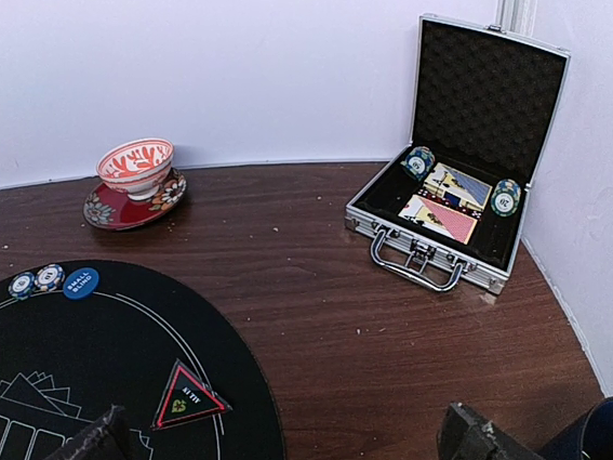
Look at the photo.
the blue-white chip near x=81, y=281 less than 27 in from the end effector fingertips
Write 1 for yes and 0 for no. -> 1
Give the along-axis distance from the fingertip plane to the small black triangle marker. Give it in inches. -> 5.5 in.
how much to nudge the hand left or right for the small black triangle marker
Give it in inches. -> Left 3.2 in.
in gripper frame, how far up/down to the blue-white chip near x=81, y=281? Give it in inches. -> Down 4.5 in.
